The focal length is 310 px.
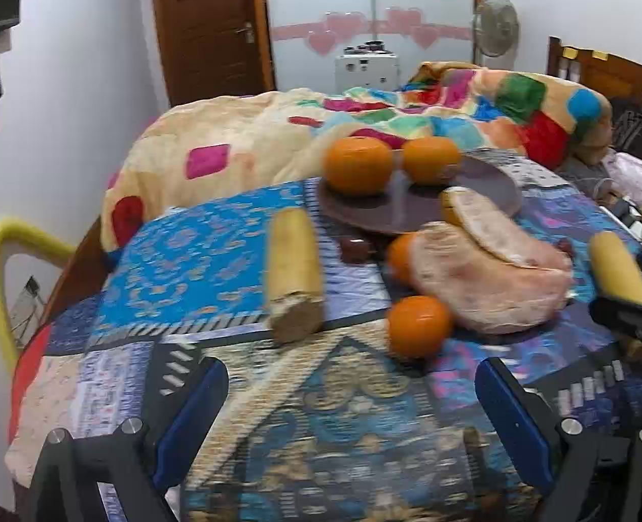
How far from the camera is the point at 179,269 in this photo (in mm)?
251

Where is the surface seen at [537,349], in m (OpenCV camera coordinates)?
(0.119, 0.049, 0.137)

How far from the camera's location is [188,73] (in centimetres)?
210.6

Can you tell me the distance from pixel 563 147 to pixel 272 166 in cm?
61.5

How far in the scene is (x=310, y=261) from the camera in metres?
0.189

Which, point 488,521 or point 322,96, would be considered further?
point 322,96

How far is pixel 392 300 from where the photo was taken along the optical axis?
189 mm

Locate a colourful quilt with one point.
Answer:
(453, 103)

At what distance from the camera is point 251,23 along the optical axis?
75.41 inches

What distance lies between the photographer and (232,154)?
1.779 ft

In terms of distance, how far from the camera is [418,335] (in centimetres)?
13.8

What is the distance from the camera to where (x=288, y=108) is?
2.593ft

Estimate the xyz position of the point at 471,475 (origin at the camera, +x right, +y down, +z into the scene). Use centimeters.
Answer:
(6.0, 8.9, 9.5)

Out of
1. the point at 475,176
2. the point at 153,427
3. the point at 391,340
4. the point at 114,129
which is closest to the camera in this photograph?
the point at 153,427

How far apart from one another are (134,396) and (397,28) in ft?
7.422

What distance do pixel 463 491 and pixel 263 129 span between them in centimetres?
64.3

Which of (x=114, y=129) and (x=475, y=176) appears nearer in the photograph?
(x=475, y=176)

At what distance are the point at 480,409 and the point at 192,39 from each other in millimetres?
2856

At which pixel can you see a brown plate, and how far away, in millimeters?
[497,183], 266 millimeters
